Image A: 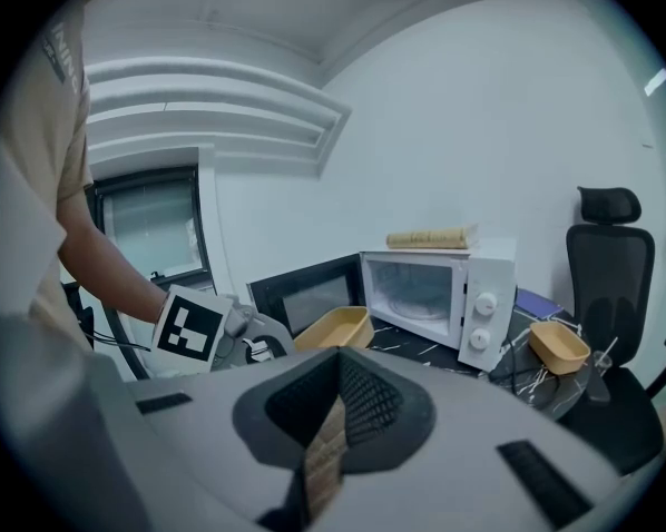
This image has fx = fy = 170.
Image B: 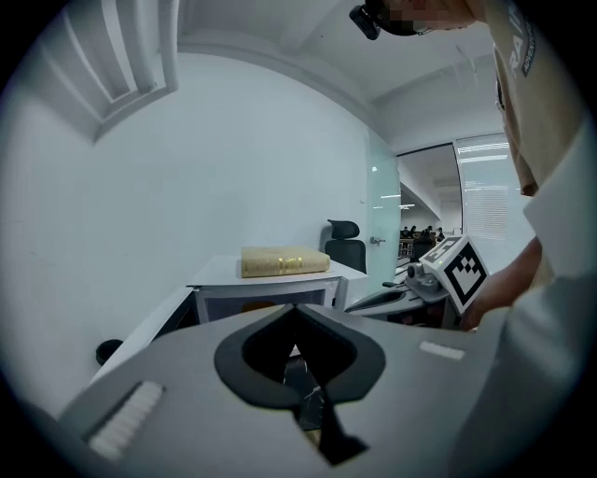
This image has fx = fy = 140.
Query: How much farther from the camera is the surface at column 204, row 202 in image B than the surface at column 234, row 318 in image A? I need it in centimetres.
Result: 53.4
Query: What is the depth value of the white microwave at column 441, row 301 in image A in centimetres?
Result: 49.3
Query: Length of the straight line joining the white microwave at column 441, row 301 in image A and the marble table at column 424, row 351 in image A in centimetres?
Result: 19.7
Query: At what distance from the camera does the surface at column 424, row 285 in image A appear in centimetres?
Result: 62.3
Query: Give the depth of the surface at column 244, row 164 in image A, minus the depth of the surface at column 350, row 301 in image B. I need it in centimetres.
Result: 74.7
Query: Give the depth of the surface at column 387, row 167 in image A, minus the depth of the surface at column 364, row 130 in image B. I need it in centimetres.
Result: -47.4
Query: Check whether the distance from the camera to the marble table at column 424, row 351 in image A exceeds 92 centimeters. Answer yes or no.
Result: no
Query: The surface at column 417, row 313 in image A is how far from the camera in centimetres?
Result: 46.9
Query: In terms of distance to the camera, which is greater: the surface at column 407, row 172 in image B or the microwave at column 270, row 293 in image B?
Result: surface at column 407, row 172 in image B
